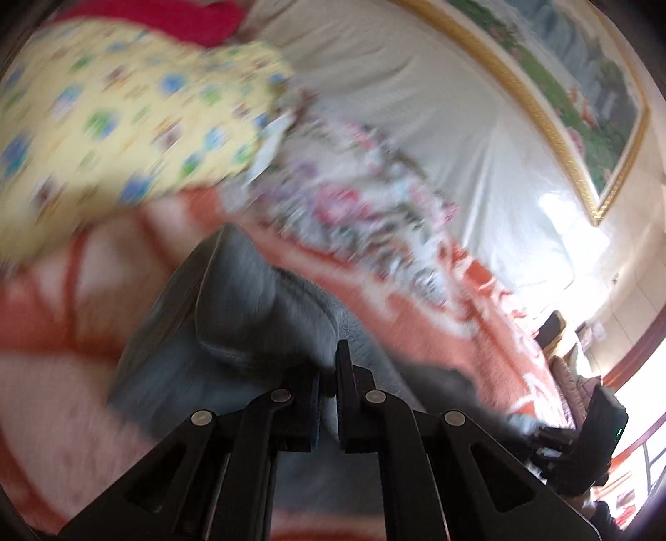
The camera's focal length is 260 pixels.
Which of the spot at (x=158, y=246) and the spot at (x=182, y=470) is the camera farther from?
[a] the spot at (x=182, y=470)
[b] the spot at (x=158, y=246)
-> [b] the spot at (x=158, y=246)
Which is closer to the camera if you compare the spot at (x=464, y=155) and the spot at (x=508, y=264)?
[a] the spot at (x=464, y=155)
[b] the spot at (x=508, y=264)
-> [a] the spot at (x=464, y=155)
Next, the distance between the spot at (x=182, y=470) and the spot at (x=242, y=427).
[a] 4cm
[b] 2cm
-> [b] 2cm
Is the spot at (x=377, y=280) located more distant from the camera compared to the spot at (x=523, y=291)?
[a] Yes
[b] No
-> [b] No
